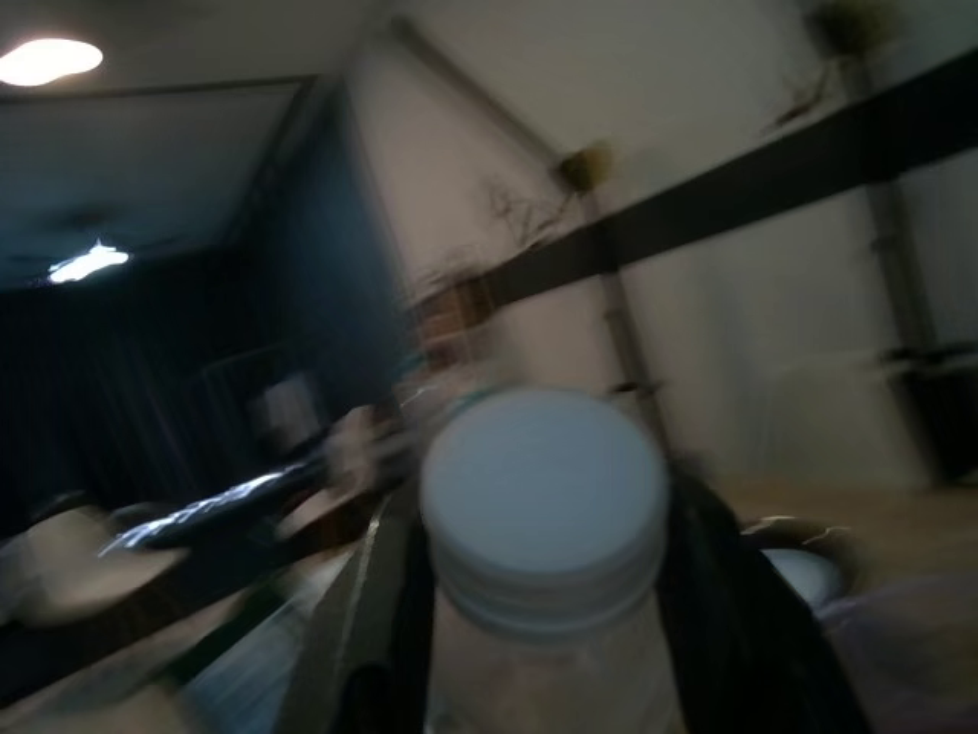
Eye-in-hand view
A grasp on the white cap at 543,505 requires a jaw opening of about three centimetres.
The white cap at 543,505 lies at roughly eight centimetres from the camera.
